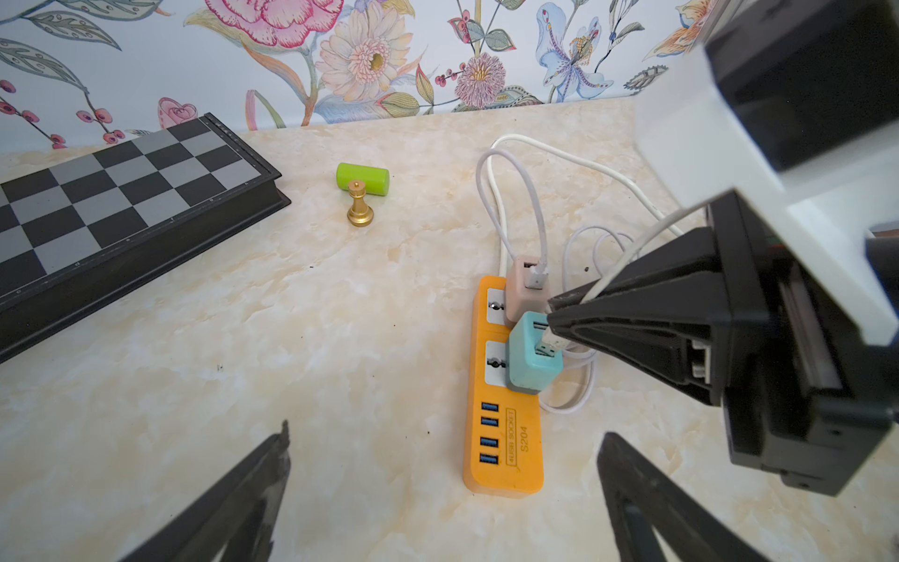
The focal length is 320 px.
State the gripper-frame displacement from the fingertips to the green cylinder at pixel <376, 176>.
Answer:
0.080 m left, then 0.017 m up, then 0.315 m forward
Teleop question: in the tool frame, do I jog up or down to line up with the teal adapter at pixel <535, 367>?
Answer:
down
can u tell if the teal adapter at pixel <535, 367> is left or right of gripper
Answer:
right
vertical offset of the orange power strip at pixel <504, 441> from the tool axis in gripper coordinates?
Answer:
0.102 m down
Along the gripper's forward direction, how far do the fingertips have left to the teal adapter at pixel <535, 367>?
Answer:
around 0.092 m
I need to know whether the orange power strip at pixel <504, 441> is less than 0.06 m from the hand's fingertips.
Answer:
no
